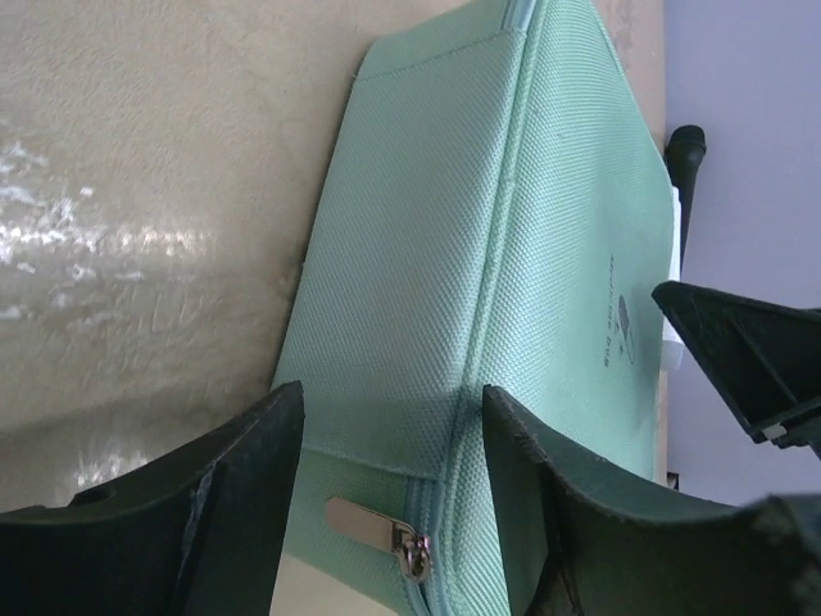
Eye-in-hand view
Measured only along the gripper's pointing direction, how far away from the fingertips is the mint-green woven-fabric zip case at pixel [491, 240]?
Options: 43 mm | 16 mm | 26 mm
43 mm
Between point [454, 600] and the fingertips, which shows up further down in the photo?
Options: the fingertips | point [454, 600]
point [454, 600]
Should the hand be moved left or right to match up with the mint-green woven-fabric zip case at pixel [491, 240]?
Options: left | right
right
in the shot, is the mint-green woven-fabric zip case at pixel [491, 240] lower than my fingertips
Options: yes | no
no
